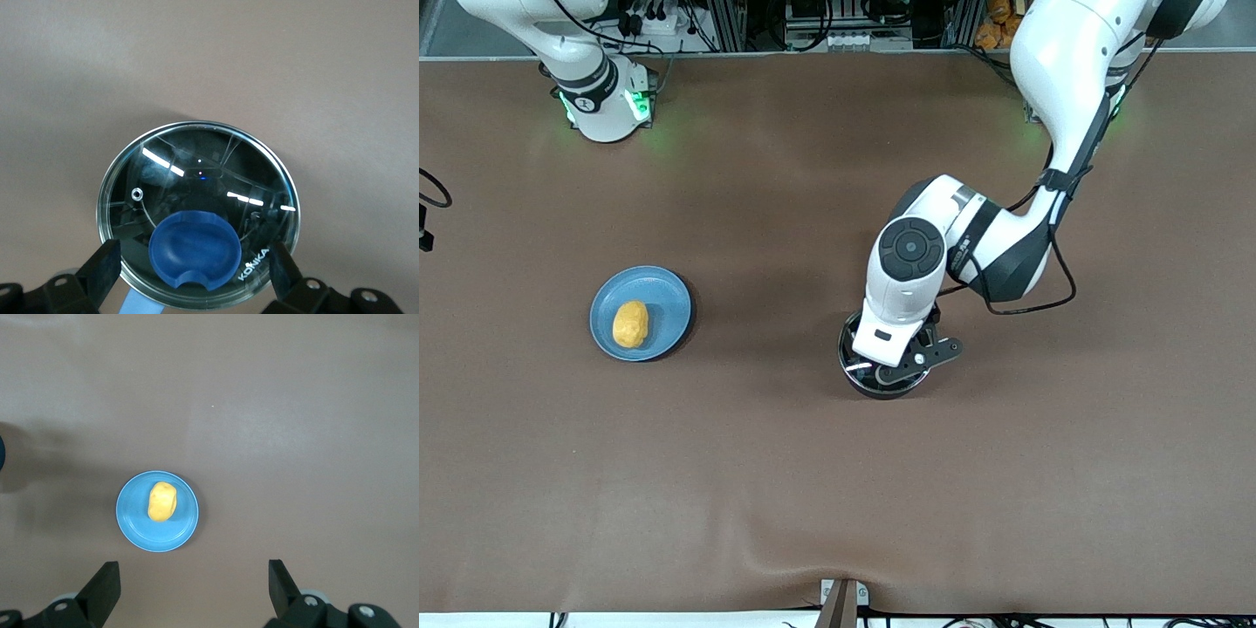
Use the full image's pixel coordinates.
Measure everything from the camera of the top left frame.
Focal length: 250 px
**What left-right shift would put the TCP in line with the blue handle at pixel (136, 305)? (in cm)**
left: 6.0 cm

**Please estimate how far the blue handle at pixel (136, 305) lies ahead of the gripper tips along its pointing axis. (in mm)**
~64 mm

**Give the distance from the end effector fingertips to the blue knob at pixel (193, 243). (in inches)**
~0.3 in

